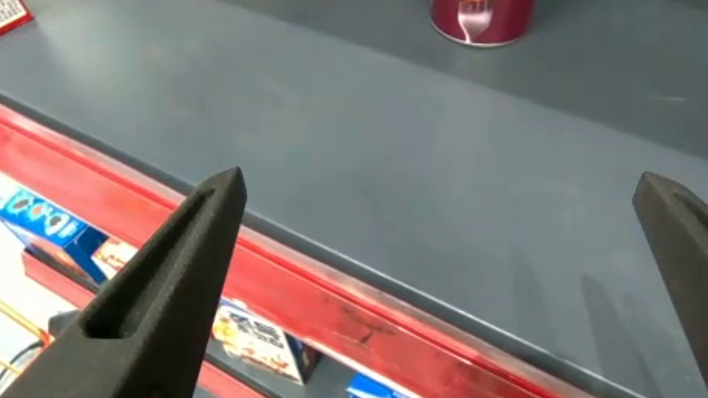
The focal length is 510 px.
camera-to-grey shelf board located at x=457, y=233 distance	8.8 inches
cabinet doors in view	No
